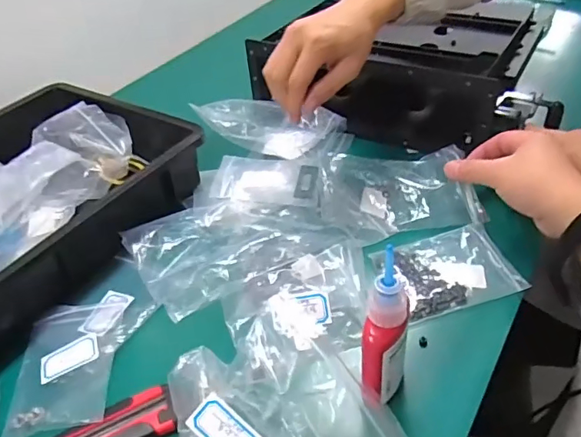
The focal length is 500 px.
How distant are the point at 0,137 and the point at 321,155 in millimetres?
412

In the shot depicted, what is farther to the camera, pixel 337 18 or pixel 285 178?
pixel 285 178

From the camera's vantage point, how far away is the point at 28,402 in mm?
424

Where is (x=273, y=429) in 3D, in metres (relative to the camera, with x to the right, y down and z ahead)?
(-0.012, 0.156, 0.372)

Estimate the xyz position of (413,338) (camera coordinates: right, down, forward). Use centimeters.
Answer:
(10.8, 10.6, 44.6)

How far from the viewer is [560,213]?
457mm

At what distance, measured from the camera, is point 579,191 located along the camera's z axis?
17.80 inches

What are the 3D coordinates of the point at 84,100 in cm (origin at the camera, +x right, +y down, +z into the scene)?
(-25.4, -14.5, 62.1)

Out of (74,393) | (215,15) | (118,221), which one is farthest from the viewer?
(215,15)

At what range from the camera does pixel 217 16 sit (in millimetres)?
1177

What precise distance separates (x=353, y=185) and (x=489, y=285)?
0.186 m

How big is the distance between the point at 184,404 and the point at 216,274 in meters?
0.121

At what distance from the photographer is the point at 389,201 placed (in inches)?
22.29

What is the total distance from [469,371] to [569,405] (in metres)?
0.304

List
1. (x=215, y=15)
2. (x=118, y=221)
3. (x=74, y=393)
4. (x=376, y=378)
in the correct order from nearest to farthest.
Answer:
(x=376, y=378) < (x=74, y=393) < (x=118, y=221) < (x=215, y=15)

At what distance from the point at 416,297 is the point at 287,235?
0.143m

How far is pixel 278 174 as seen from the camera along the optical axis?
604 mm

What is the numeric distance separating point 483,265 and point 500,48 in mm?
291

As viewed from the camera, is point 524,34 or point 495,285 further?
point 524,34

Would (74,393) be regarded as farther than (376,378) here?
Yes

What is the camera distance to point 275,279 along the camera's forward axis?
0.464m

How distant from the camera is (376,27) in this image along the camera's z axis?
0.503 metres

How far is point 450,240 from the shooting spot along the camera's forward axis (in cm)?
52.4
